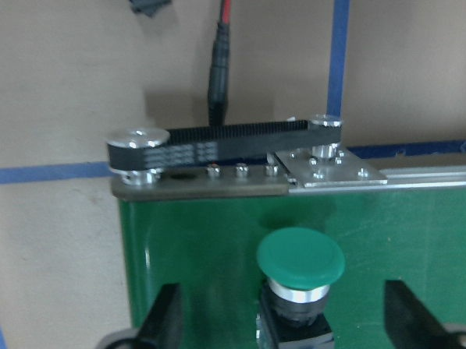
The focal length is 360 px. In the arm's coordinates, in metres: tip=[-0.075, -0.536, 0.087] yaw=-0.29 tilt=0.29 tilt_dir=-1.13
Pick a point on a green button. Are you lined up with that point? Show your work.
Green button: at (300, 260)
Spot straight below the gripper: (280, 293)
Error right in the image ≈ 0.011 m
Error up in the image ≈ 0.014 m
Image right, in the arm's axes = (cos(yaw), sin(yaw)) = (cos(-0.29), sin(-0.29)) = (0.958, -0.286)
Image up, in the arm's axes = (-sin(yaw), cos(yaw)) = (0.286, 0.958)
Move = error right × image right + error up × image up = 0.011 × (0.958, -0.286) + 0.014 × (0.286, 0.958) = (0.015, 0.010) m
Target = tip + move = (-0.075, -0.536) + (0.015, 0.010) = (-0.060, -0.526) m
Distance to move = √(0.015² + 0.010²) = 0.018 m
Lined up (within 0.02 m)? 0.018 < 0.02, so yes
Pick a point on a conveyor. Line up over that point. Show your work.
Conveyor: at (195, 248)
Spot straight below the gripper: (280, 293)
Error right in the image ≈ -0.035 m
Error up in the image ≈ 0.012 m
Image right, in the arm's axes = (cos(yaw), sin(yaw)) = (cos(-0.29), sin(-0.29)) = (0.958, -0.286)
Image up, in the arm's axes = (-sin(yaw), cos(yaw)) = (0.286, 0.958)
Move = error right × image right + error up × image up = -0.035 × (0.958, -0.286) + 0.012 × (0.286, 0.958) = (-0.030, 0.022) m
Target = tip + move = (-0.075, -0.536) + (-0.030, 0.022) = (-0.105, -0.514) m
Distance to move = √((-0.030)² + 0.022²) = 0.037 m
Lined up already (within 0.02 m)? 0.037 ≥ 0.02, so no
